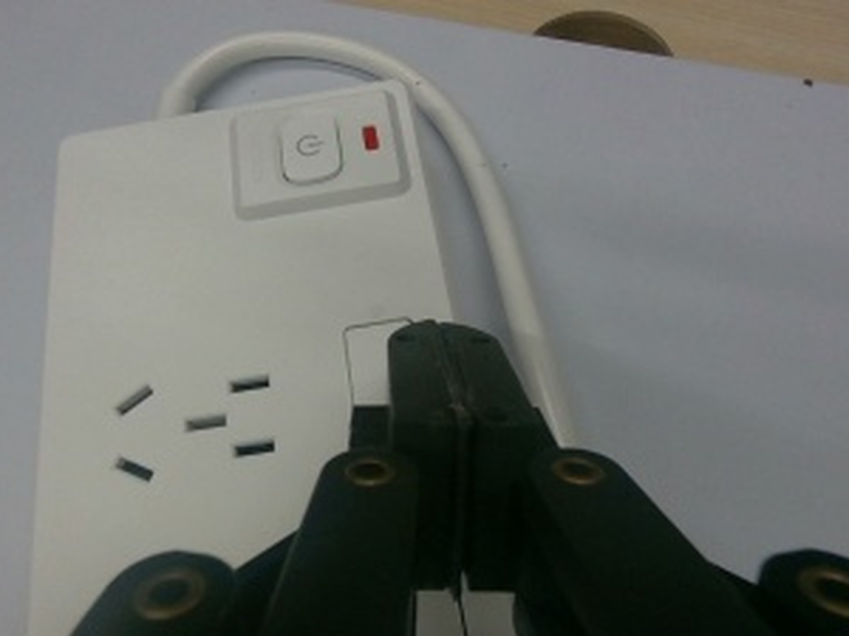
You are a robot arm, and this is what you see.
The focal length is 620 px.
For my lab report, what is the width of the power switch @ (312, 154)?
A) 2.3 centimeters
B) 1.3 centimeters
Answer: B
What's the camera's distance to the power switch @ (312, 154)?
A) 13.6 centimeters
B) 26.4 centimeters
Answer: A
What's the straight distance from the power switch @ (312, 154) over to the power strip @ (244, 250)?
A) 4.8 centimeters
B) 2.6 centimeters
Answer: B
Range to the power strip?
A) 3.2 centimeters
B) 1.5 centimeters
C) 13.1 centimeters
D) 6.4 centimeters
Answer: C
